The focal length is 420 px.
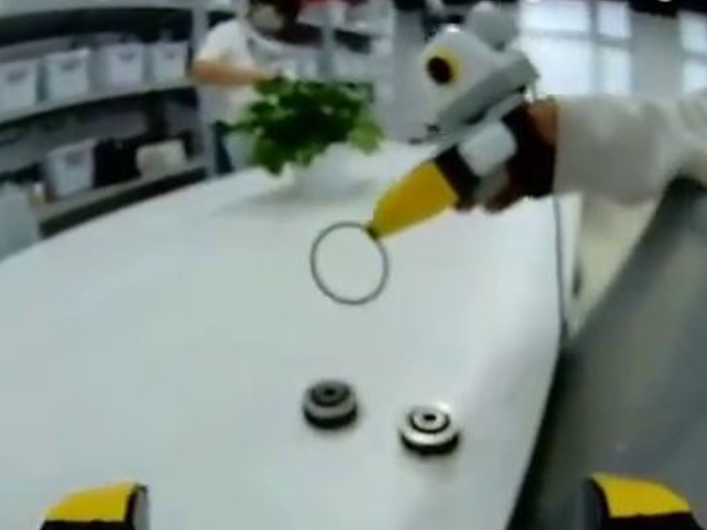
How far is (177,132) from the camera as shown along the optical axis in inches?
113.23

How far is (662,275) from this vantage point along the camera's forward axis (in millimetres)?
263

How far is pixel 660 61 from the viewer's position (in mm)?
3580

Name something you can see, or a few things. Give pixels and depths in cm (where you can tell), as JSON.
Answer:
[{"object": "held ring", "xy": [350, 262]}, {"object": "green plant", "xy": [301, 118], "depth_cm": 89.6}]

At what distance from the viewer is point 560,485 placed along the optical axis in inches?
9.00

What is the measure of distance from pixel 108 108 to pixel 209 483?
9.536 ft

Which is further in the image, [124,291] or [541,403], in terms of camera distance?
[124,291]

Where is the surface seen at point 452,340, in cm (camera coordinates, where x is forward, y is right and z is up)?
(39.6, 9.7, -7.3)

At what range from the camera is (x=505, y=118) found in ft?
0.76

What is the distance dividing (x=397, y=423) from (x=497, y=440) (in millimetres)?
76

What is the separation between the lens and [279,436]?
28.8cm

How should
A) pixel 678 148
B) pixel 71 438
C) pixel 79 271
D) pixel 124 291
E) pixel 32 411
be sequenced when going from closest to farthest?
pixel 678 148, pixel 71 438, pixel 32 411, pixel 124 291, pixel 79 271

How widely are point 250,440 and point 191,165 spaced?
2.58 meters

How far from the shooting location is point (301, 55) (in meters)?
3.37

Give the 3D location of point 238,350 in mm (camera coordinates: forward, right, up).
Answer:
(401, -116, -85)

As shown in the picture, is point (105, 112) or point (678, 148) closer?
point (678, 148)

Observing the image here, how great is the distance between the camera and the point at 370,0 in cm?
407.0

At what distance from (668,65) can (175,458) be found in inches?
225.59
